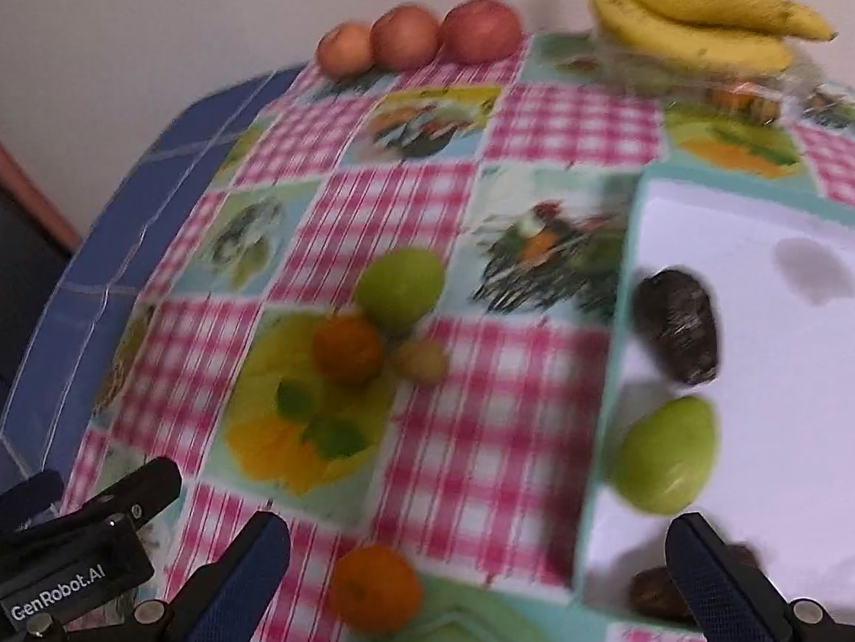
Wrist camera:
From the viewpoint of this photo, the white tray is 17.8 cm away.
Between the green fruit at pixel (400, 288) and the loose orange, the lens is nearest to the loose orange.
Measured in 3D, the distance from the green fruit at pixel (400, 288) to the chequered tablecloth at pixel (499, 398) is 7.2 cm.
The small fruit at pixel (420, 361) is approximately 2.7 cm in width.
